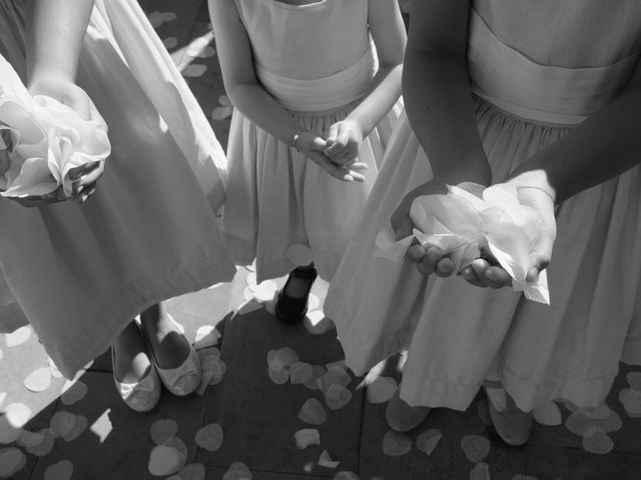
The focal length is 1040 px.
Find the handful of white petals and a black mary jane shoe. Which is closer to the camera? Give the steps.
Handful of white petals: pixel (475, 232), depth ≈ 122.6 cm
Black mary jane shoe: pixel (294, 304), depth ≈ 206.8 cm
Compare the depths: 122.6 < 206.8
Closer: handful of white petals
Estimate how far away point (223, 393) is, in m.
1.983
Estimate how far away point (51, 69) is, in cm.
141.9
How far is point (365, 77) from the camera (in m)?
1.731
